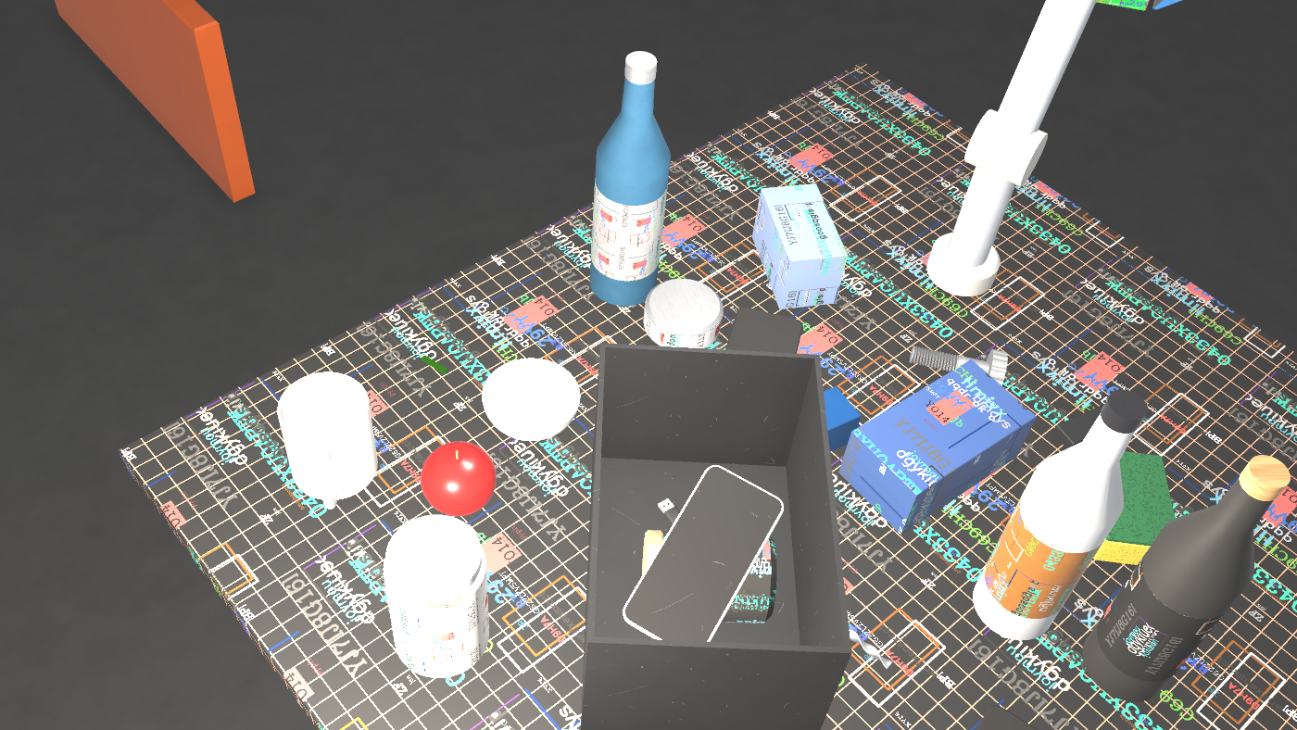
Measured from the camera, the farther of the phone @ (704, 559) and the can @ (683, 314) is the can.
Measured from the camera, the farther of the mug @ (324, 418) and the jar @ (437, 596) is the mug.
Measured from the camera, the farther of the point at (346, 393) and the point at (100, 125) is the point at (100, 125).
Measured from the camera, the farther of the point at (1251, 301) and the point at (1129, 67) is the point at (1129, 67).
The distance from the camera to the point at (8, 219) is 230cm.
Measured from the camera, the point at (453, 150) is 251cm away.
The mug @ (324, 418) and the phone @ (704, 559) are 41cm apart.
